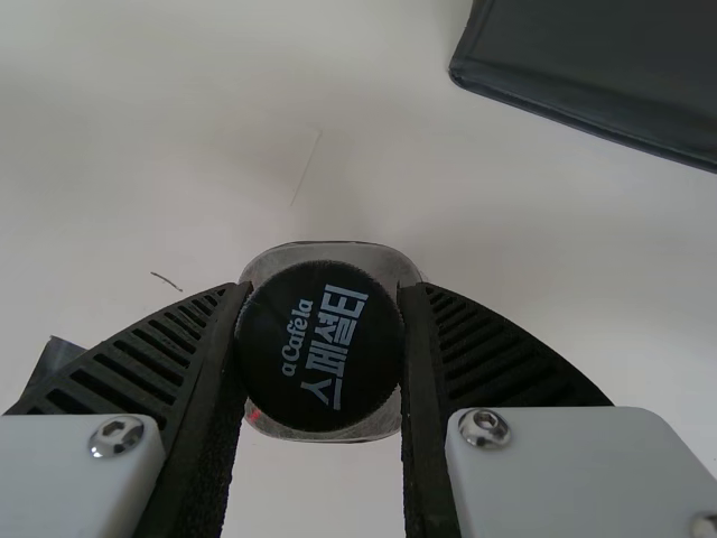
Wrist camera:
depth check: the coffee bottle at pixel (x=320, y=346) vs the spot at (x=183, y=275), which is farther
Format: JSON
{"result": "spot at (x=183, y=275)"}
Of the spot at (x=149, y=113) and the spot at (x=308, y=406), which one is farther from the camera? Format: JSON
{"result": "spot at (x=149, y=113)"}
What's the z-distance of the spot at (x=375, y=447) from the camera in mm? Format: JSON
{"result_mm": 251}
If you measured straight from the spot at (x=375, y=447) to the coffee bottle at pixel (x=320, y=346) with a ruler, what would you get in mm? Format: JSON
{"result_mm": 182}
